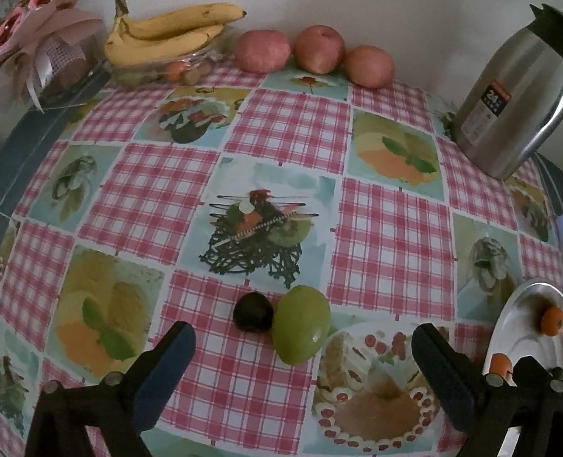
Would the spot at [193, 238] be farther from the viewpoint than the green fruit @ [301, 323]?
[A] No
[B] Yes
B
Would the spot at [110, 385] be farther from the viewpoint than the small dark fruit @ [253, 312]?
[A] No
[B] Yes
A
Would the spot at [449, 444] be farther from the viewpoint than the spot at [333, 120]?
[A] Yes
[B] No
B
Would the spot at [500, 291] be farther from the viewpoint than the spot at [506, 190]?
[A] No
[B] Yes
A
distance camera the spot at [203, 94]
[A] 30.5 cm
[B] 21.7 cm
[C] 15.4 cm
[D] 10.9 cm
A
